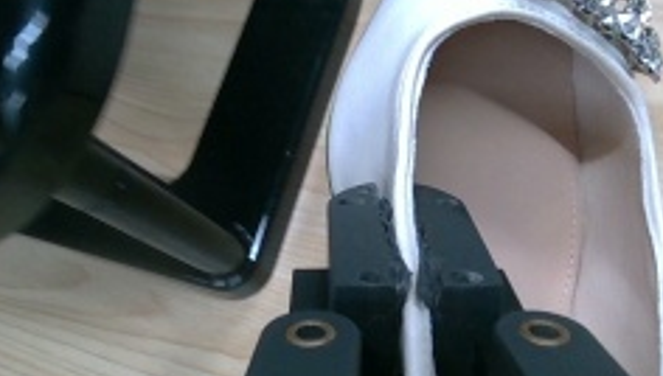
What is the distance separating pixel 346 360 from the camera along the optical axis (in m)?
0.067

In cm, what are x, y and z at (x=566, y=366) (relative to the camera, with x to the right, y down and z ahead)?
(2.5, 1.9, 6.5)

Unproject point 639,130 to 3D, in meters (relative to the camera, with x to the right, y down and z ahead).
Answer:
(0.071, -0.013, 0.140)

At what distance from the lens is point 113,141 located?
244mm

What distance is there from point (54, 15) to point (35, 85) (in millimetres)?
13

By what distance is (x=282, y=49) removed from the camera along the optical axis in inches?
8.68

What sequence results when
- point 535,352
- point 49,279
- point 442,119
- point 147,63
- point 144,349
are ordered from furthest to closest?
point 147,63 > point 49,279 > point 144,349 > point 442,119 > point 535,352

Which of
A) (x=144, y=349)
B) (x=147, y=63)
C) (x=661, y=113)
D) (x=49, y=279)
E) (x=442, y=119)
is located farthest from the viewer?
(x=147, y=63)

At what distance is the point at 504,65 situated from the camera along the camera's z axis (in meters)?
0.152

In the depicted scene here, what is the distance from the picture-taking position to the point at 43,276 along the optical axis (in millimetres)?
232

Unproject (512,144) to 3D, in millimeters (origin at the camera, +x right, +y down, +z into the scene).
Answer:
(48, -11, 161)

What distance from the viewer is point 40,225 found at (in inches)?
8.91

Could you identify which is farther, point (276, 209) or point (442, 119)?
point (276, 209)

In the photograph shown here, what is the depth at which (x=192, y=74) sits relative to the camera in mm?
244

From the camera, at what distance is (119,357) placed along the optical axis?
20.9 cm

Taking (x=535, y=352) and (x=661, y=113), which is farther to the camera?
(x=661, y=113)

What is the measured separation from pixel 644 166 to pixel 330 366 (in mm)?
108

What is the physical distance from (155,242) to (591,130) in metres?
0.117

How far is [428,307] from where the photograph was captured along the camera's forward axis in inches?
3.30

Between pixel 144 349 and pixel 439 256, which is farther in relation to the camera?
pixel 144 349

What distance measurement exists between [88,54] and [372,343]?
0.241 feet

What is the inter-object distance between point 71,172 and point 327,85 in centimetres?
11.0

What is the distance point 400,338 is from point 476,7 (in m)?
0.067
